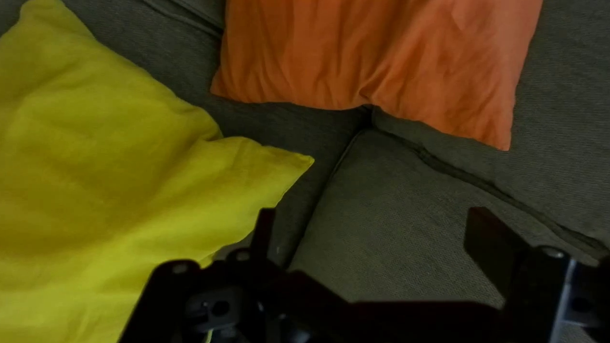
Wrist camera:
The spot at pixel (212, 119) and the spot at pixel (489, 131): which is further from the camera? Answer in JSON.
Answer:
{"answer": "spot at pixel (212, 119)"}
How far does the camera sit from the spot at pixel (235, 106)? Answer in millimeters. Answer in JSON.
Answer:
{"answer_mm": 545}
the depth at the orange pillow near (377, 51)? Answer in millimeters. Answer in JSON.
Answer:
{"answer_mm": 407}
Is the spot at pixel (310, 223) or the spot at pixel (167, 257) the nearer one? Answer in JSON.
Answer:
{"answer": "spot at pixel (167, 257)"}
